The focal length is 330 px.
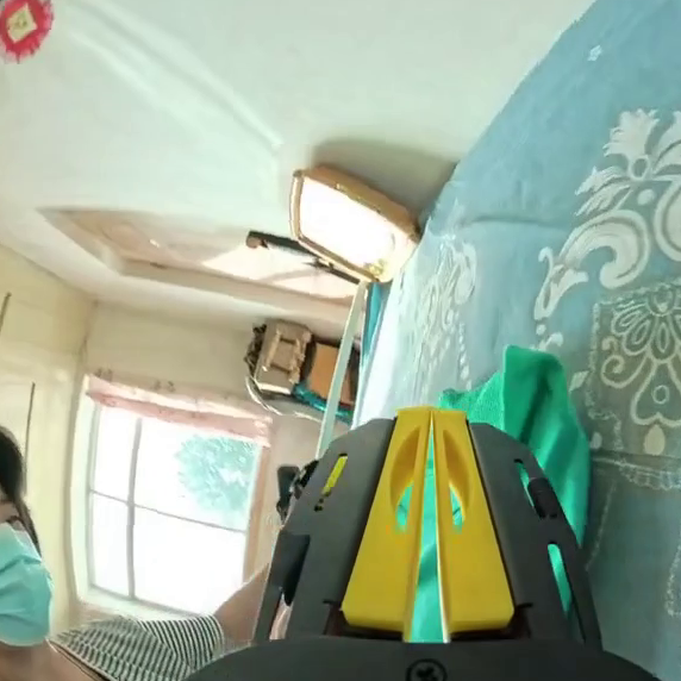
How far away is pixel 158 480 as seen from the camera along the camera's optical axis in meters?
3.095

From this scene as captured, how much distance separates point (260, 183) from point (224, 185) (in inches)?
5.25

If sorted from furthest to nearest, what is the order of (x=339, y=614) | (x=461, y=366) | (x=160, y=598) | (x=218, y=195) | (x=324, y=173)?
1. (x=160, y=598)
2. (x=218, y=195)
3. (x=324, y=173)
4. (x=461, y=366)
5. (x=339, y=614)

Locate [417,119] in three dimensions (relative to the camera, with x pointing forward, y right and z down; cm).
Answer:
(59.3, 12.3, -44.6)

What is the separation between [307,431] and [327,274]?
178.4 cm

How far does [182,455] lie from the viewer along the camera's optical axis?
3.126 meters

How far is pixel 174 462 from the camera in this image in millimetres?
3119

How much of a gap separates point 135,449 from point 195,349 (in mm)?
1283

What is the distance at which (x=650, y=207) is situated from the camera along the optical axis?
0.147 metres

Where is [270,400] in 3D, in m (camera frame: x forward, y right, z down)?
(2.572, -0.546, 0.443)

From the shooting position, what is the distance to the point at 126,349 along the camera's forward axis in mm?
3079

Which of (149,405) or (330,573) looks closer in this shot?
(330,573)

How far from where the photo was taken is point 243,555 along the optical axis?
2990 mm

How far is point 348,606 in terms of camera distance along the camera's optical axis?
0.052m

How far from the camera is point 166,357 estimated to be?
3.087 m

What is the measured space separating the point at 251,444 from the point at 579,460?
3259 millimetres

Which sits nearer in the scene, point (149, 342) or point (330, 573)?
point (330, 573)

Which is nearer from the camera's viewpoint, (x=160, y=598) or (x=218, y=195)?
(x=218, y=195)

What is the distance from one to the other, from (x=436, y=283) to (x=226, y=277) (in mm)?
1885

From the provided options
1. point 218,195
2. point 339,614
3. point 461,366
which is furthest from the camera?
point 218,195

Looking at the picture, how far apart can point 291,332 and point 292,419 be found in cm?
98.2

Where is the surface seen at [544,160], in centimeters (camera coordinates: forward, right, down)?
(29.8, 20.3, -21.0)

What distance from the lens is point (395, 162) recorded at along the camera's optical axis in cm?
73.3
